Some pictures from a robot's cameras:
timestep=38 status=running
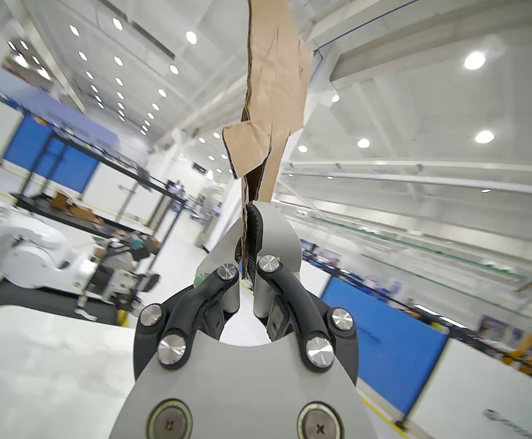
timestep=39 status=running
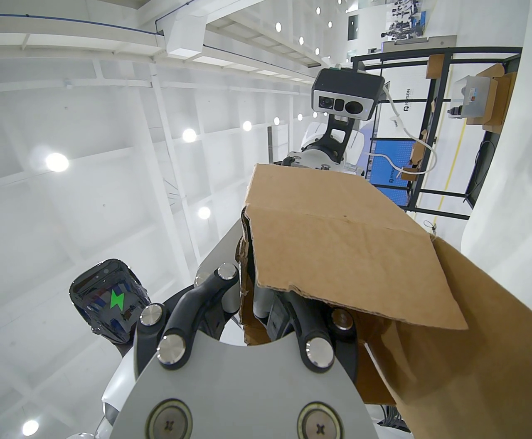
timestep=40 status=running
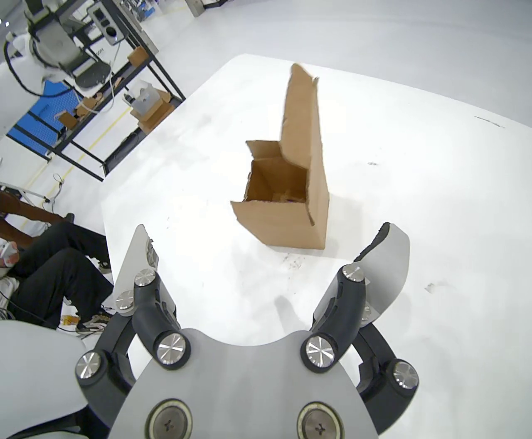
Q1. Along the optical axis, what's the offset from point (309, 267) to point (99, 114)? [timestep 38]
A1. Looks like 2.07 m.

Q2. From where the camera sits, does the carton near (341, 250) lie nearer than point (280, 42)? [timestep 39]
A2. Yes.

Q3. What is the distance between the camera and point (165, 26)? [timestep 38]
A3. I'd say 3.14 m.

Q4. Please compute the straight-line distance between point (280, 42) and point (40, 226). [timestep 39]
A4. About 5.10 m, straight-line.

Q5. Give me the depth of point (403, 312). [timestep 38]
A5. I'd estimate 2.18 m.

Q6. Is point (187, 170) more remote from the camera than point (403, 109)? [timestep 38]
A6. Yes.

